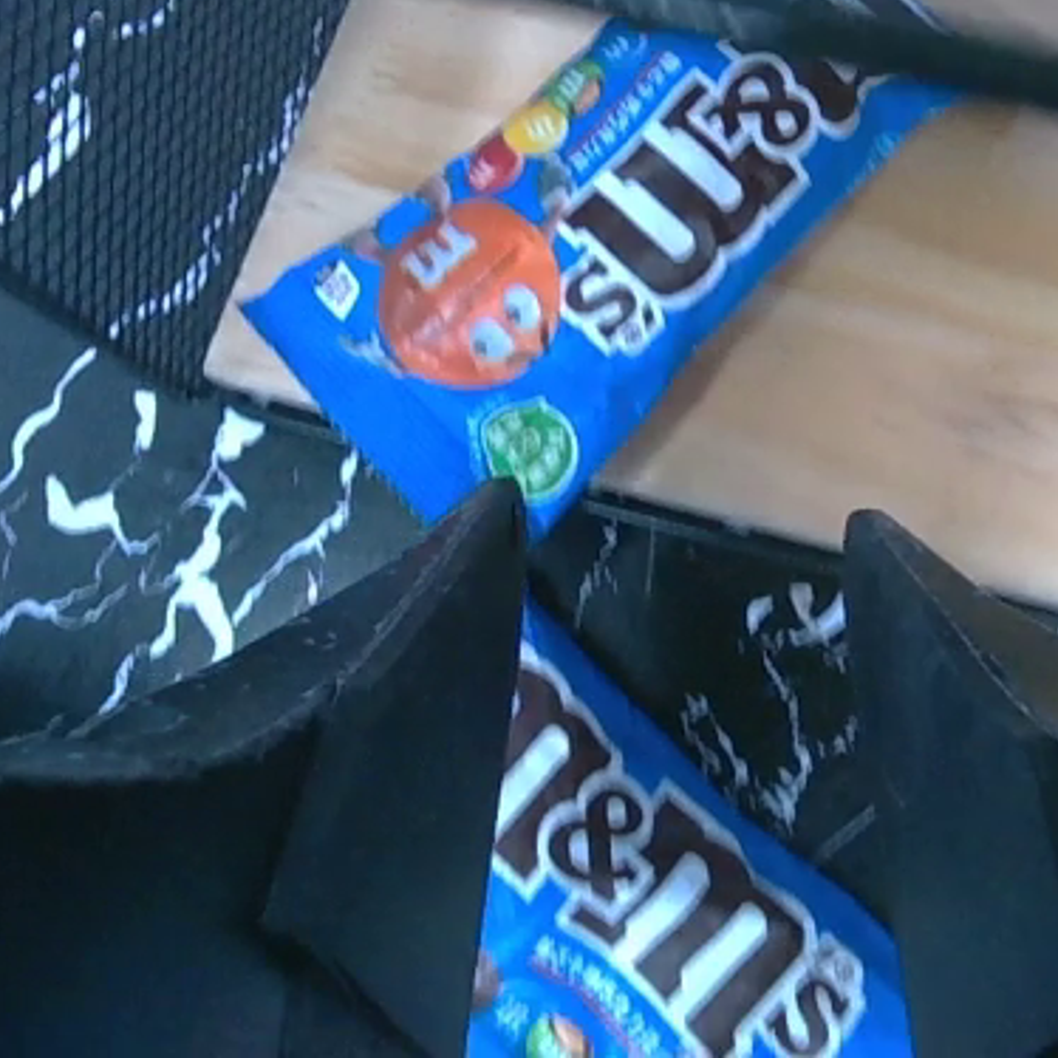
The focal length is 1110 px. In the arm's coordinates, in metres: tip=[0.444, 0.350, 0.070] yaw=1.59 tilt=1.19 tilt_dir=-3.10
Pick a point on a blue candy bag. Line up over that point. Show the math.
Blue candy bag: pixel (499, 329)
Going straight down, the gripper lands at: (687, 592)
Offset right in the picture ≈ -0.028 m
Offset up in the picture ≈ 0.038 m
Picture right, in the arm's axes = (cos(yaw), sin(yaw)) = (cos(1.59), sin(1.59)) = (-0.019, 1.000)
Picture up, in the arm's axes = (-sin(yaw), cos(yaw)) = (-1.000, -0.019)
Move = offset right · picture right + offset up · picture up = -0.028 · (-0.019, 1.000) + 0.038 · (-1.000, -0.019) = (-0.037, -0.029) m
New position = tip + move = (0.444, 0.350) + (-0.037, -0.029) = (0.407, 0.321) m
Distance to move = √((-0.037)² + (-0.029)²) = 0.047 m
Lined up already (within 0.02 m)? 0.047 ≥ 0.02, so no
